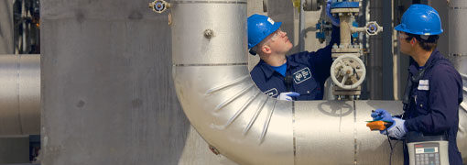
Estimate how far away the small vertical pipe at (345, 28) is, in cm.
474.2
